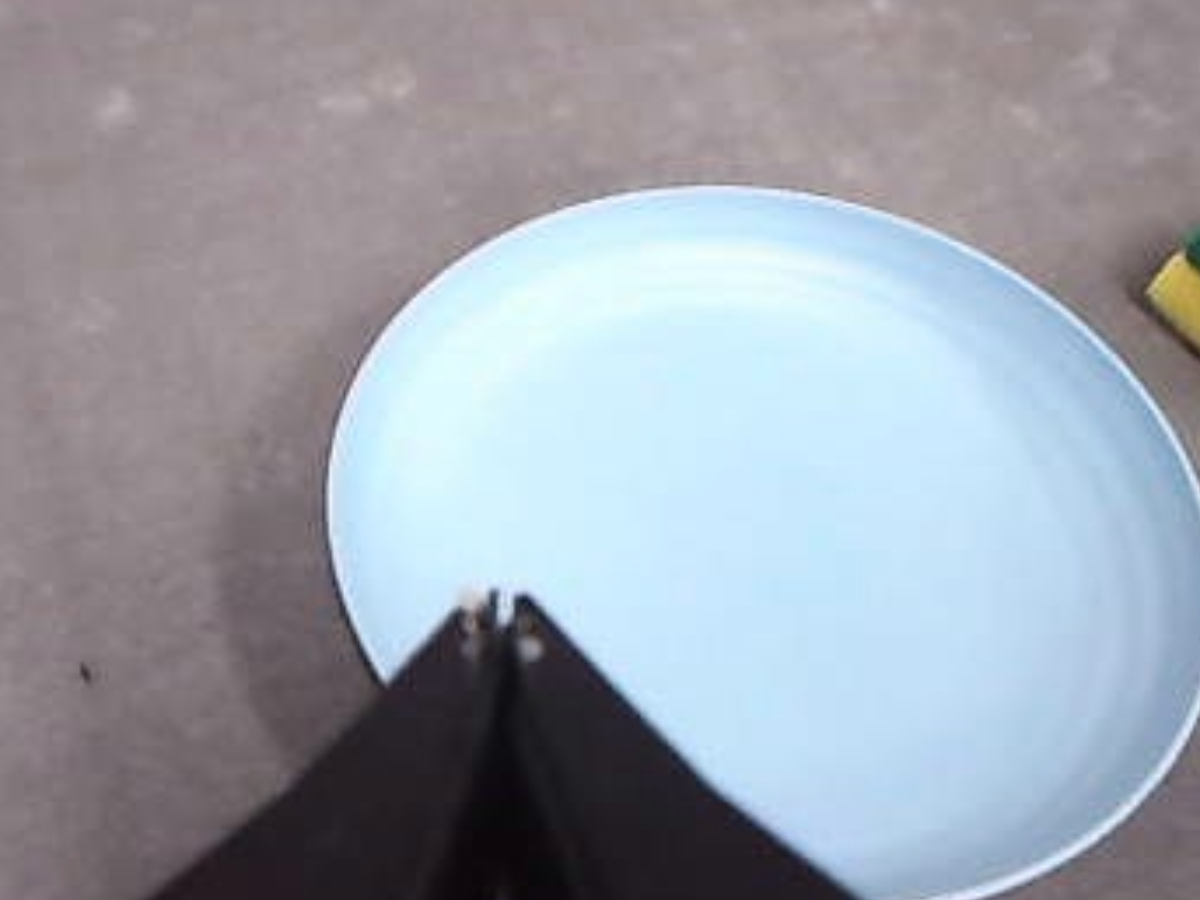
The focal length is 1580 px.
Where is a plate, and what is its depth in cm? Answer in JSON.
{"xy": [827, 481], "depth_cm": 40.2}
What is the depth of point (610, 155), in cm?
48.9
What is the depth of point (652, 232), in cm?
43.9
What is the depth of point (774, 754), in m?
0.351
